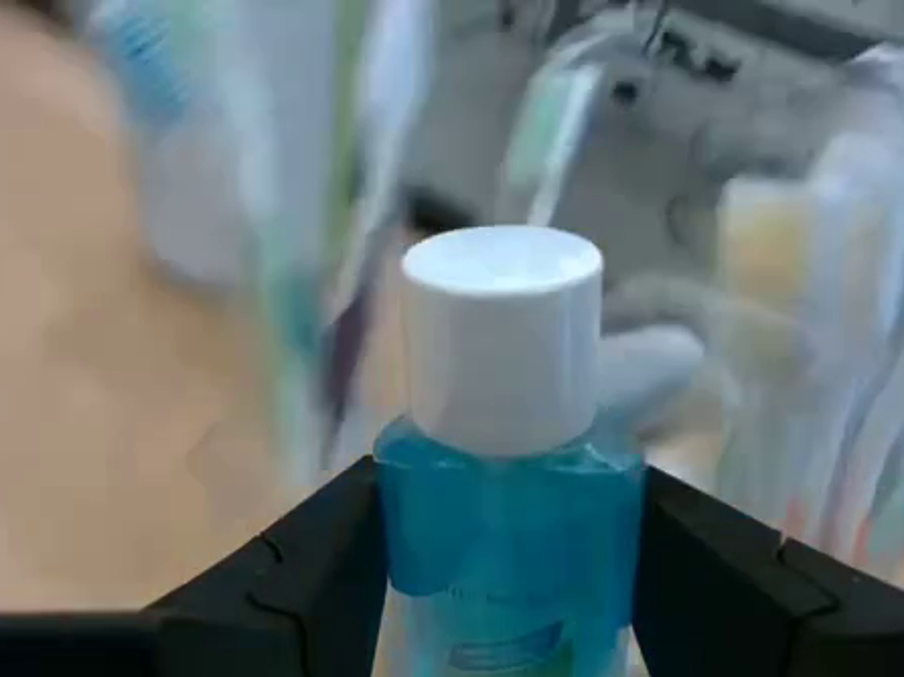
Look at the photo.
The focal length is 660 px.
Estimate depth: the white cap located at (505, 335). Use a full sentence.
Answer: The z-distance from the camera to the white cap located at (505, 335) is 7 cm.
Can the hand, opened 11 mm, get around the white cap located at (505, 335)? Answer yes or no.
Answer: No.
